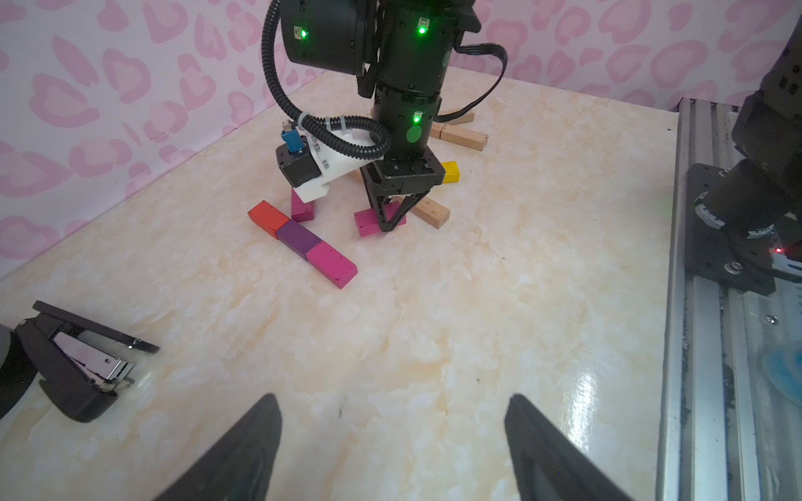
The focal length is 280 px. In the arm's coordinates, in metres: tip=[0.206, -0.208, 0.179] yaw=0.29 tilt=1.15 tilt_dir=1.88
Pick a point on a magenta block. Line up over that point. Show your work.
Magenta block: pixel (324, 258)
Spot straight below the gripper: (404, 457)
Gap right in the image ~ -0.090 m
Gap up in the image ~ 0.185 m
Image right, in the arm's axes = (cos(yaw), sin(yaw)) = (cos(0.29), sin(0.29)) = (0.958, 0.286)
Image up, in the arm's axes = (-sin(yaw), cos(yaw)) = (-0.286, 0.958)
Move = gap right * image right + gap up * image up = -0.090 * (0.958, 0.286) + 0.185 * (-0.286, 0.958) = (-0.139, 0.151) m
New position = tip + move = (0.206, -0.208) + (-0.139, 0.151) = (0.067, -0.057) m
Distance to move = sqrt((-0.139)**2 + 0.151**2) = 0.205 m
Lined up already (within 0.02 m)? 0.205 >= 0.02, so no
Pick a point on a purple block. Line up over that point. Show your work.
Purple block: pixel (296, 237)
Spot straight below the gripper: (404, 457)
Gap right in the image ~ -0.131 m
Gap up in the image ~ 0.219 m
Image right, in the arm's axes = (cos(yaw), sin(yaw)) = (cos(0.29), sin(0.29)) = (0.958, 0.286)
Image up, in the arm's axes = (-sin(yaw), cos(yaw)) = (-0.286, 0.958)
Move = gap right * image right + gap up * image up = -0.131 * (0.958, 0.286) + 0.219 * (-0.286, 0.958) = (-0.188, 0.172) m
New position = tip + move = (0.206, -0.208) + (-0.188, 0.172) = (0.018, -0.036) m
Distance to move = sqrt((-0.188)**2 + 0.172**2) = 0.255 m
Lined up already (within 0.02 m)? 0.255 >= 0.02, so no
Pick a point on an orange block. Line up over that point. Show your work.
Orange block: pixel (265, 214)
Spot straight below the gripper: (404, 457)
Gap right in the image ~ -0.182 m
Gap up in the image ~ 0.259 m
Image right, in the arm's axes = (cos(yaw), sin(yaw)) = (cos(0.29), sin(0.29)) = (0.958, 0.286)
Image up, in the arm's axes = (-sin(yaw), cos(yaw)) = (-0.286, 0.958)
Move = gap right * image right + gap up * image up = -0.182 * (0.958, 0.286) + 0.259 * (-0.286, 0.958) = (-0.248, 0.196) m
New position = tip + move = (0.206, -0.208) + (-0.248, 0.196) = (-0.042, -0.012) m
Distance to move = sqrt((-0.248)**2 + 0.196**2) = 0.316 m
Lined up already (within 0.02 m)? 0.316 >= 0.02, so no
